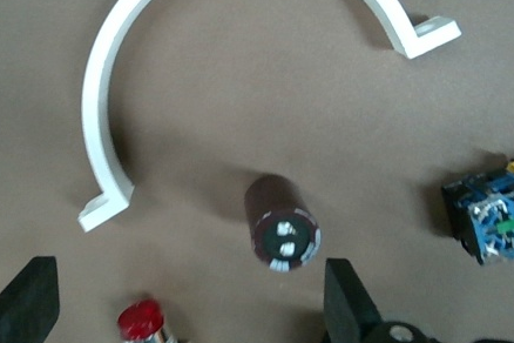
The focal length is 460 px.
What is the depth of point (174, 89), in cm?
22.8
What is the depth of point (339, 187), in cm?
24.0
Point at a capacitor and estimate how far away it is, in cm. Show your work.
Pixel: (285, 233)
Endpoints: (251, 239), (307, 206)
Span in the image = √((307 − 251)² + (239 − 206)²) = 65 px
Actual span ≈ 2.8 cm
Depth = focal length × actual span / span in the image = 460 × 2.8 / 65 = 19.8 cm
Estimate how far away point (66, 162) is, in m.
0.234
